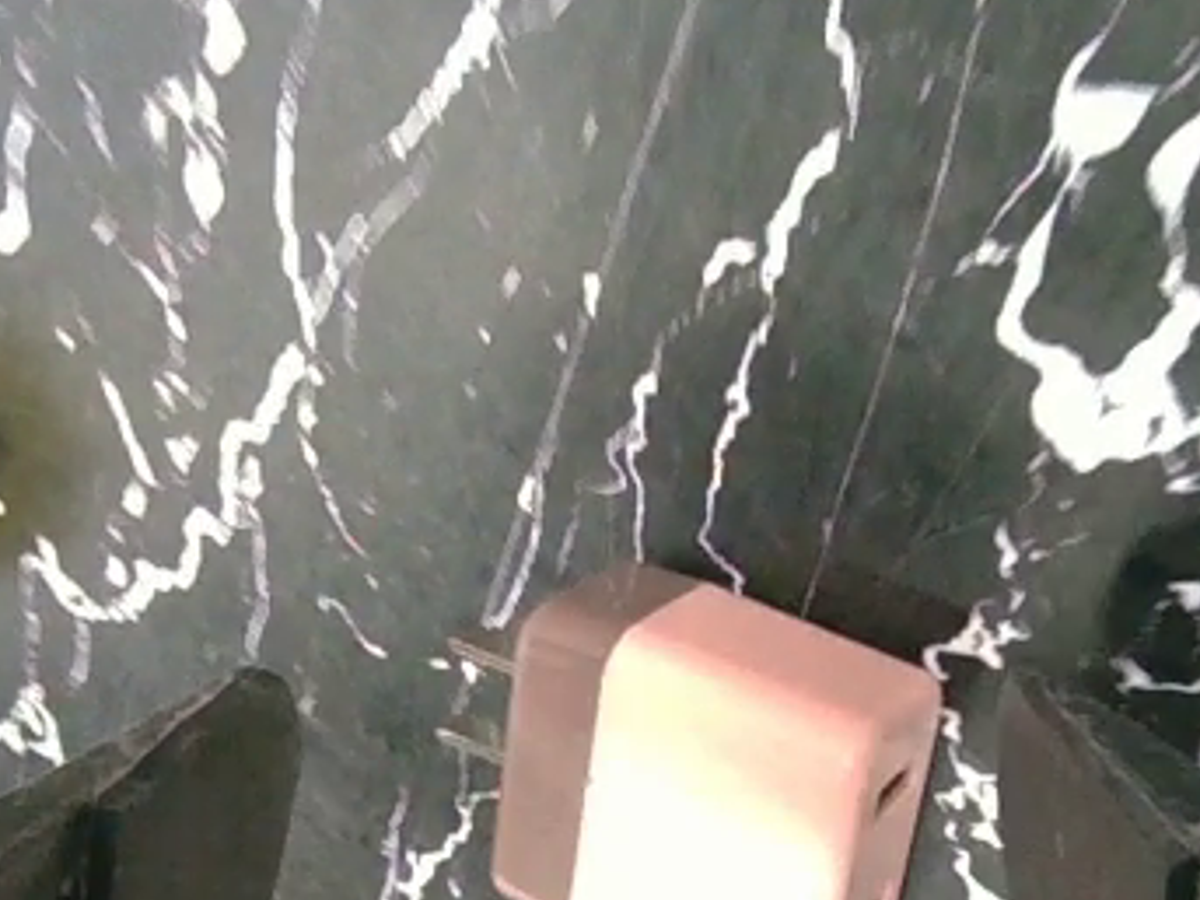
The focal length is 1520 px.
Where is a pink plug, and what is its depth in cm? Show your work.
Location: (718, 733)
Edges: (513, 712), (903, 868)
Apparent span = √((903 - 513)² + (868 - 712)²) = 420 px
Real span ≈ 4.8 cm
Depth = focal length · real span / apparent span = 1520 · 4.8 / 420 = 17.4 cm
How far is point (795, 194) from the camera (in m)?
0.174
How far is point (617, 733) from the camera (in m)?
0.171
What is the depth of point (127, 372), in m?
0.239
